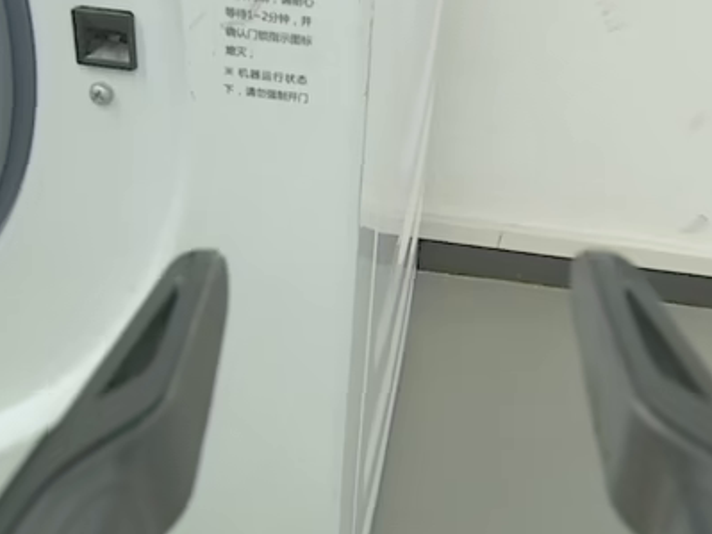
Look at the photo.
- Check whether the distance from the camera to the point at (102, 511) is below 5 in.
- yes
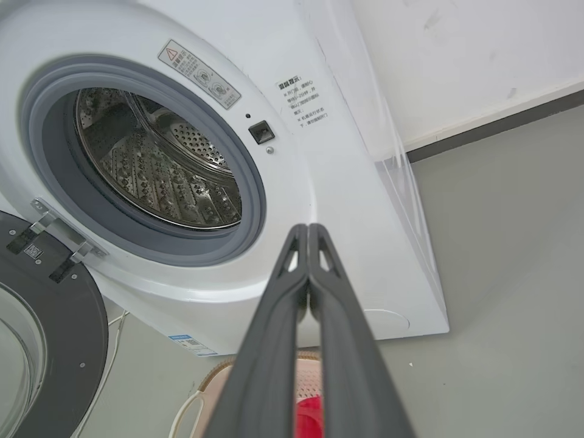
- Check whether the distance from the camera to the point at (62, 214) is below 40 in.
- yes
